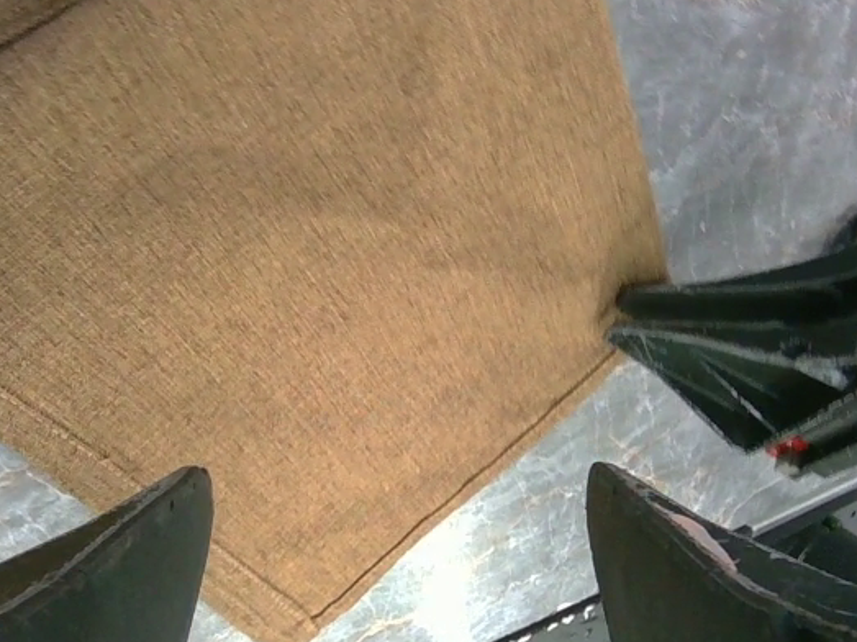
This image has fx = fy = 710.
Along the tool axis, the cloth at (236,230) sits beyond the tool tip by 9.9 cm.
To line up with the cloth, the gripper must shift left.
